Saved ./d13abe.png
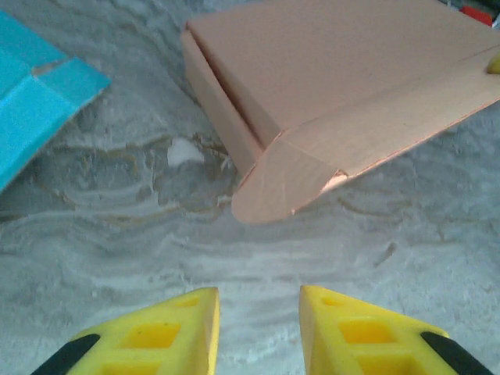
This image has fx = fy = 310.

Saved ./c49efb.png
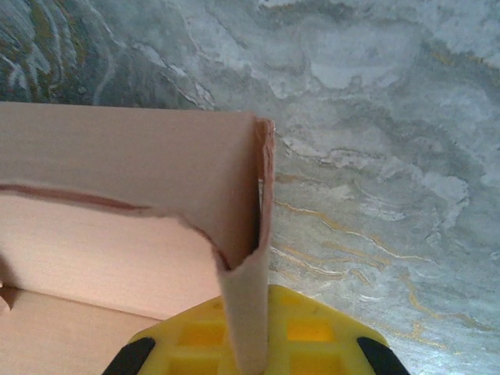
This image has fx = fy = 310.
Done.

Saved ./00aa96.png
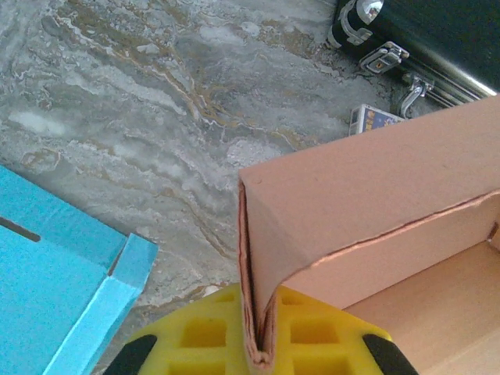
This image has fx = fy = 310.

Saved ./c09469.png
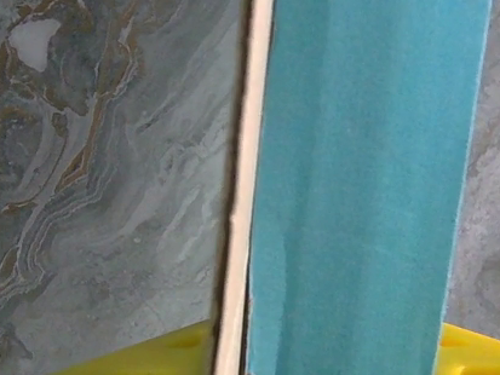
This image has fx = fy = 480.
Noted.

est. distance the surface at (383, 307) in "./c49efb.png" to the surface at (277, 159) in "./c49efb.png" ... 6.8 centimeters.
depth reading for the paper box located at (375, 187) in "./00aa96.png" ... 7.2 centimeters.
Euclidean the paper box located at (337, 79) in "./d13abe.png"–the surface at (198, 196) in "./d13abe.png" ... 9.9 centimeters.
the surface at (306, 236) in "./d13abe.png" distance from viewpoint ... 19.3 centimeters.
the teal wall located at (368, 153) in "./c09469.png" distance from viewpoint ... 5.5 centimeters.
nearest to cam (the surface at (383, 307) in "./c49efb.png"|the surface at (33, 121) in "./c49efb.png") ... The surface at (33, 121) in "./c49efb.png".
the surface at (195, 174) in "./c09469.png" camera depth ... 19.9 centimeters.
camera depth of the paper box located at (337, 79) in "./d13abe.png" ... 12.8 centimeters.
